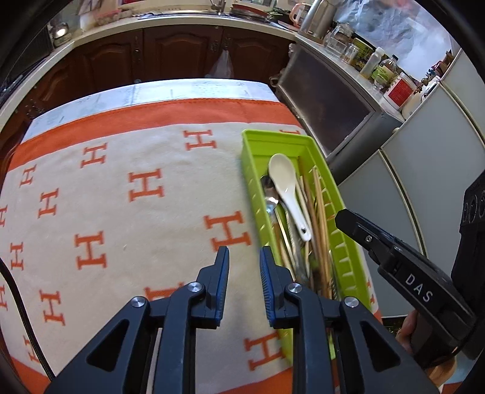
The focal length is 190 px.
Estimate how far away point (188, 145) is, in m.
0.266
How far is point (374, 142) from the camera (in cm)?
51.6
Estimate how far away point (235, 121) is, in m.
0.313
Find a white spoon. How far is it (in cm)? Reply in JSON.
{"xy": [282, 173], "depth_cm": 25.2}
